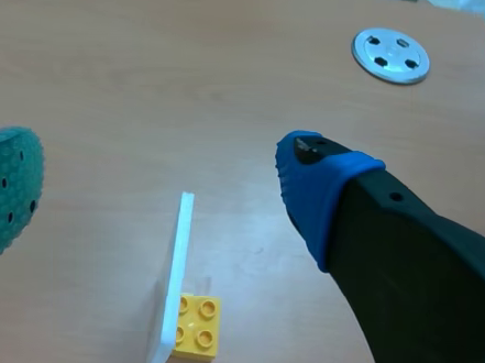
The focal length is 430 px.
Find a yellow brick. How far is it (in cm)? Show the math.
Position in the image: (198, 326)
Edge pixels: (194, 359), (203, 296)
Span in the image = sqrt((203 - 194)^2 + (359 - 296)^2) = 64 px
True span: about 3.5 cm
Distance = focal length * true span / span in the image = 430 * 3.5 / 64 = 23.5 cm
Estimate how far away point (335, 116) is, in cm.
39.0
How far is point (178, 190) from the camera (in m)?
0.327
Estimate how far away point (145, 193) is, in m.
0.322
